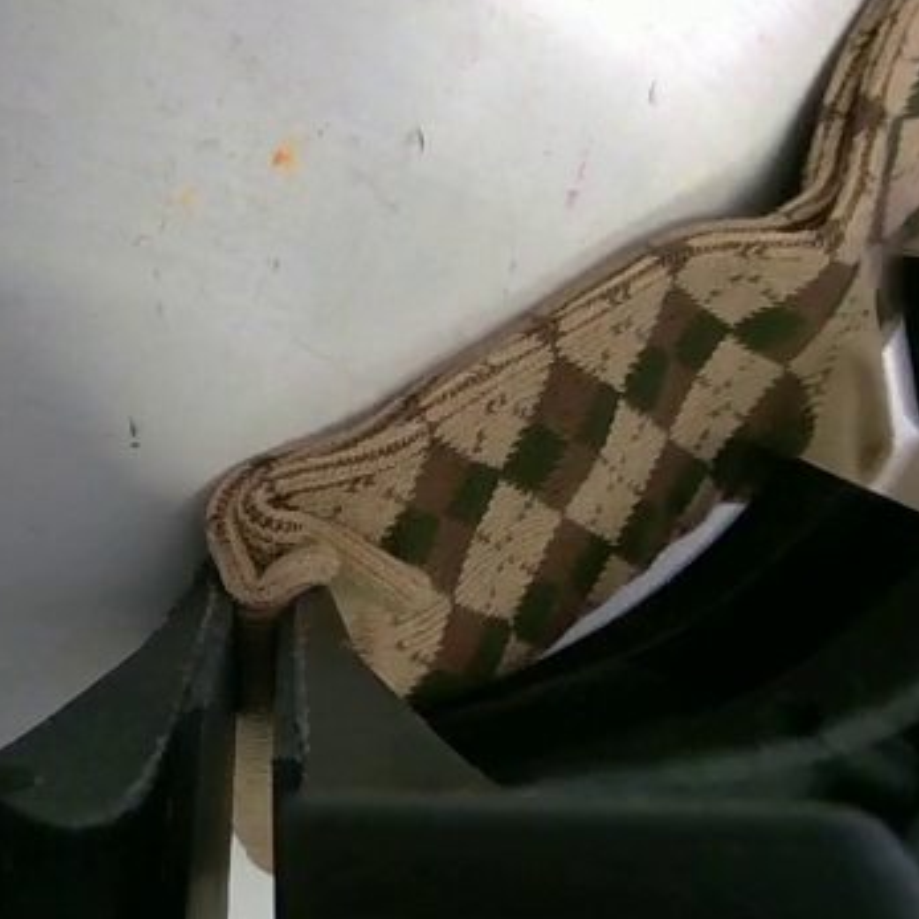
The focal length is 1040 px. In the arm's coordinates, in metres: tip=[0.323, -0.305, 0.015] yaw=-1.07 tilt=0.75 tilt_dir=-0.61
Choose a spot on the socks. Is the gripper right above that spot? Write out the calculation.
Socks: pixel (337, 552)
Where the gripper would land: (238, 565)
Error right in the picture ≈ 0.010 m
Error up in the picture ≈ 0.004 m
Picture right, in the arm's axes = (cos(yaw), sin(yaw)) = (cos(-1.07), sin(-1.07)) = (0.480, -0.877)
Picture up, in the arm's axes = (-sin(yaw), cos(yaw)) = (0.877, 0.480)
Move = error right × picture right + error up × picture up = 0.010 × (0.480, -0.877) + 0.004 × (0.877, 0.480) = (0.008, -0.007) m
Target = tip + move = (0.323, -0.305) + (0.008, -0.007) = (0.331, -0.312) m
Distance to move = √(0.008² + (-0.007)²) = 0.011 m
Lined up (within 0.02 m)? 0.011 < 0.02, so yes
